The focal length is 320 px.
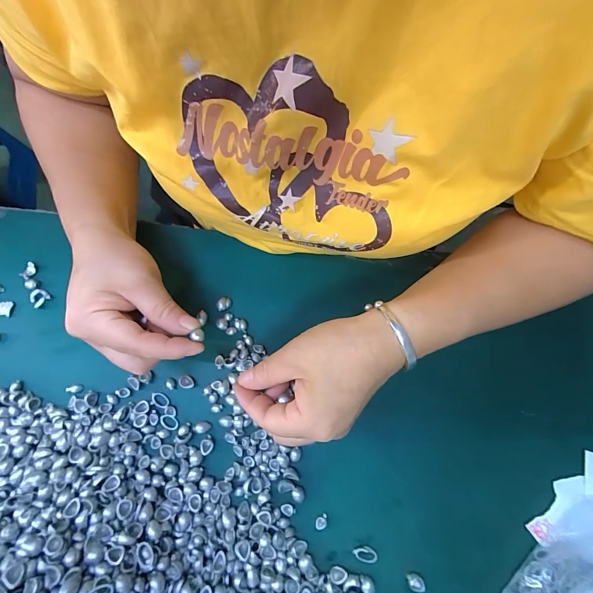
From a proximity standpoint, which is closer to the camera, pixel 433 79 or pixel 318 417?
pixel 433 79

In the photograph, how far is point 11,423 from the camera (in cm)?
26.2

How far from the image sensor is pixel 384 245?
0.22m

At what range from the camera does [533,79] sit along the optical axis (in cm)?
12.8

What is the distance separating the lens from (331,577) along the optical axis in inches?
9.19

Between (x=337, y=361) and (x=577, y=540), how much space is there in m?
0.23

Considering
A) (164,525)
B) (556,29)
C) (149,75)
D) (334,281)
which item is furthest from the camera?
(334,281)

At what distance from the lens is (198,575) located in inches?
8.97

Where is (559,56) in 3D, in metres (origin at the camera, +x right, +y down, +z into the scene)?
(0.097, -0.089, 0.119)

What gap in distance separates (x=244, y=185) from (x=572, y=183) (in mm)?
192

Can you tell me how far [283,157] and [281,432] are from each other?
172 mm

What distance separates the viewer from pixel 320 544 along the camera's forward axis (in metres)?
0.24

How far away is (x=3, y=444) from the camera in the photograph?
0.25 meters

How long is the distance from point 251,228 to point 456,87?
0.15m

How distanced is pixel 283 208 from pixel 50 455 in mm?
258

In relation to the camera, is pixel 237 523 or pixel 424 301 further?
pixel 237 523

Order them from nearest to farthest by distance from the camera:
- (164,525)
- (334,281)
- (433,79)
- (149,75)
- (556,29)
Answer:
(556,29), (433,79), (149,75), (164,525), (334,281)

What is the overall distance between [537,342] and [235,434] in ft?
0.91

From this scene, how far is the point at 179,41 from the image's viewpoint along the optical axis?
0.17 m

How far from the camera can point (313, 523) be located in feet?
0.81

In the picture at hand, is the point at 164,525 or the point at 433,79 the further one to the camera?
the point at 164,525

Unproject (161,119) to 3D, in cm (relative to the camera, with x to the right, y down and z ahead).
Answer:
(-8.6, -11.3, 20.4)

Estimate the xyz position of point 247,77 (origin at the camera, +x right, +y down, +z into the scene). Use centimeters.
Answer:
(-2.7, -12.0, 17.7)
